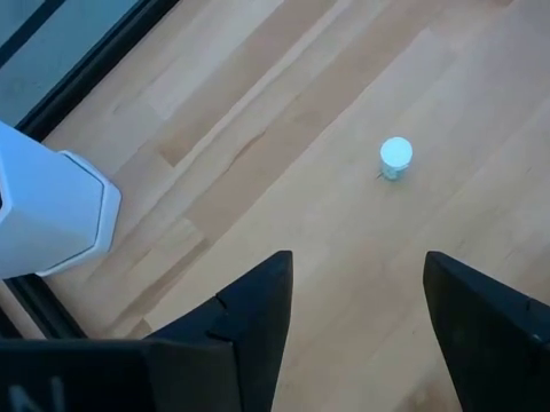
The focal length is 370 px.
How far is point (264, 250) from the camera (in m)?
0.380
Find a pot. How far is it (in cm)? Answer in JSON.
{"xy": [33, 212], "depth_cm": 29.3}
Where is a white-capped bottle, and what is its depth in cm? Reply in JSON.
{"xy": [395, 157], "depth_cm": 31.3}
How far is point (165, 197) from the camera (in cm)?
40.3
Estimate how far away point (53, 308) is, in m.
0.389
